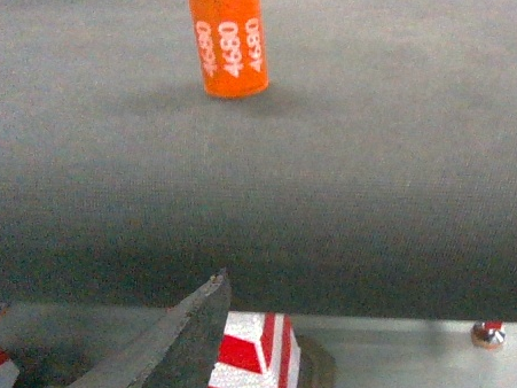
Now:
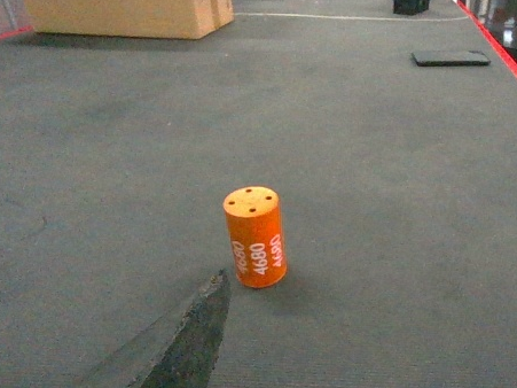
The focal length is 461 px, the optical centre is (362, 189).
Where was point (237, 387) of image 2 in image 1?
[195, 171]
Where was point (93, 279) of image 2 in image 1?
[22, 90]
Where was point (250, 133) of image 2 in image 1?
hidden
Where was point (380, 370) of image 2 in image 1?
[390, 155]
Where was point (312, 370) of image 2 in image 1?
[298, 155]
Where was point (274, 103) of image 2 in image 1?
out of view
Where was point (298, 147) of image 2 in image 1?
[289, 17]
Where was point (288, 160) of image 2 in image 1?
[277, 23]
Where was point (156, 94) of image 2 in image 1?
out of view
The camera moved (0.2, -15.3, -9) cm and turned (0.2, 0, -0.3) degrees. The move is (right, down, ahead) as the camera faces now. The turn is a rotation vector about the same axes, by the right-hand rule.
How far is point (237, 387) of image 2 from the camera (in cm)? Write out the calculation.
Same point in image 1: (195, 171)
Lens distortion: small
With the camera's turn undone = (195, 171) rotated by (-0.2, 0, 0.3) degrees = (195, 172)
Parallax in y = 172 − 387 = -215 px
Pixels from centre = 172 − 189 = -17 px
Depth = (focal length × move down − pixels from centre × move ahead) / parallax = (461 × (-15.3) − (-17) × (-9)) / (-215) = (-7053.3 − 153) / (-215) = -7206.3 / (-215) = 33.5 cm
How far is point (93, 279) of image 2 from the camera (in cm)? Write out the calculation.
Same point in image 1: (22, 90)
Lens distortion: small
With the camera's turn undone = (22, 90) rotated by (-0.2, 0, 0.3) degrees = (23, 90)
Parallax in y = 90 − 279 = -189 px
Pixels from centre = 90 − 189 = -99 px
Depth = (focal length × move down − pixels from centre × move ahead) / parallax = (461 × (-15.3) − (-99) × (-9)) / (-189) = (-7053.3 − 891) / (-189) = -7944.3 / (-189) = 42.0 cm
